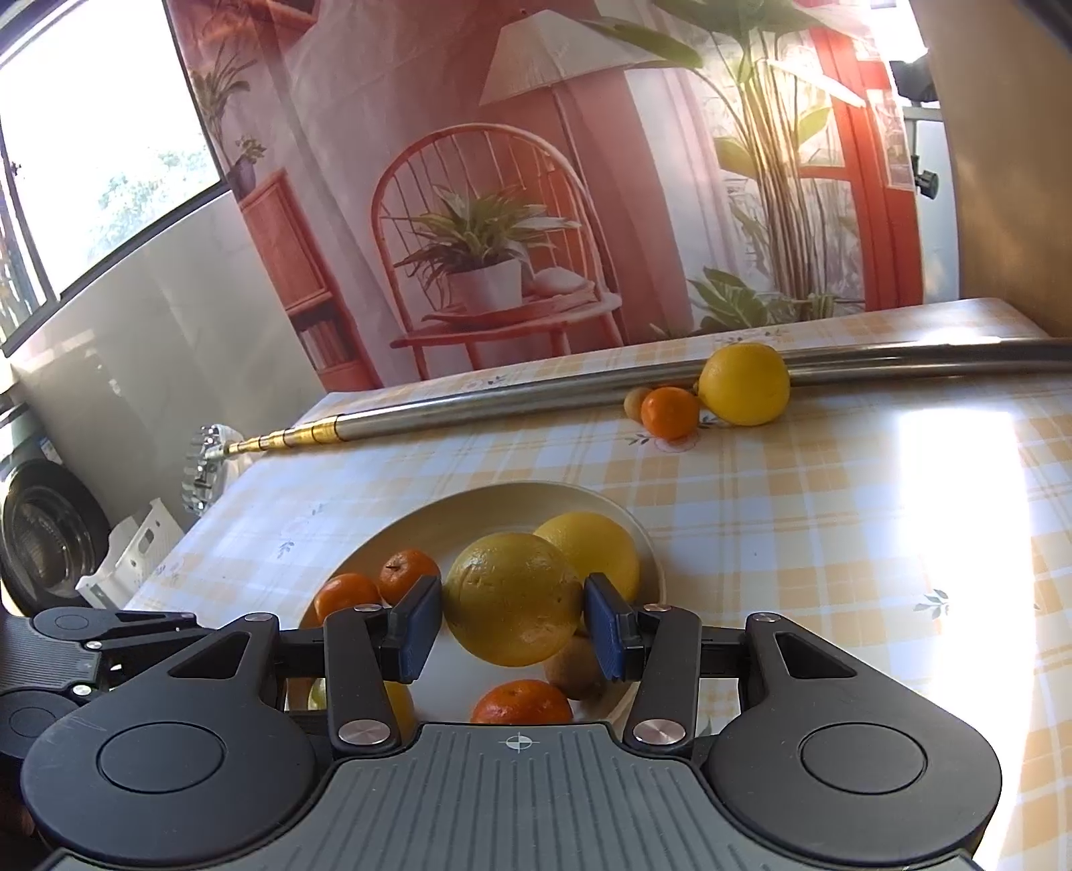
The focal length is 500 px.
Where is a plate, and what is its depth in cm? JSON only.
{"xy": [444, 527], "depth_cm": 30.9}
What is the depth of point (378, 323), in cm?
95.5
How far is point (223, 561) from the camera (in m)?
0.40
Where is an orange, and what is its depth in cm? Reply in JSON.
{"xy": [519, 703], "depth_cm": 16.7}
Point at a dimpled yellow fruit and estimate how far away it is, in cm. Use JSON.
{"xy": [511, 593], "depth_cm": 13.2}
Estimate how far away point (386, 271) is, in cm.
87.6
